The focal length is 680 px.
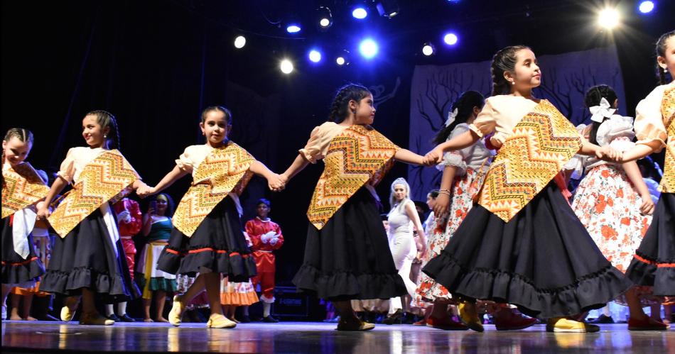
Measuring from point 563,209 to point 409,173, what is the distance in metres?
6.81

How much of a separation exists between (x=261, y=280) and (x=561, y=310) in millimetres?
5790

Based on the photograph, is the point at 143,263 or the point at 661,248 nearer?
the point at 661,248

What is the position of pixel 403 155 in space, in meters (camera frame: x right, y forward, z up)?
(0.37, 3.76, 0.12)

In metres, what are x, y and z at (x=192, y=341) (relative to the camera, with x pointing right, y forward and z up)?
(-0.53, 2.48, -0.60)

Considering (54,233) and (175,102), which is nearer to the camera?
(54,233)

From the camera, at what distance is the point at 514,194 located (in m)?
3.23

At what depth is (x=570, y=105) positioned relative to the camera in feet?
30.0

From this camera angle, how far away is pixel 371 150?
387 cm

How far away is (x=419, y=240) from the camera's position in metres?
8.38

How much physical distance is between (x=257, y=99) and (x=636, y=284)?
25.8ft

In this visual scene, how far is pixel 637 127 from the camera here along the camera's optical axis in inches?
139

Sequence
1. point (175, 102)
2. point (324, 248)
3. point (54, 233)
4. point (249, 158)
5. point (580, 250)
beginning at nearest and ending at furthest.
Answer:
point (580, 250) < point (324, 248) < point (249, 158) < point (54, 233) < point (175, 102)

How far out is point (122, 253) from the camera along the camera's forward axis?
4914 mm

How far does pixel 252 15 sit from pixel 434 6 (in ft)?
8.31

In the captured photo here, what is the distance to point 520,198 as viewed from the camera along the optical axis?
10.5ft

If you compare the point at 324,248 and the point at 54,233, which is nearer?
the point at 324,248

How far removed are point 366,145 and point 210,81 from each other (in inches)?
239

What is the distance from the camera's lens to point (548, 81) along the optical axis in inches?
365

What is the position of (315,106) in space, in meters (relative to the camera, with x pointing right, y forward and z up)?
(-0.34, 10.67, 1.11)

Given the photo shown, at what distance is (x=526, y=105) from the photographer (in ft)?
11.3

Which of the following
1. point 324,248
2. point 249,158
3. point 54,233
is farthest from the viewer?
point 54,233

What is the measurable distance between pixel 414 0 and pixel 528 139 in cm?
625
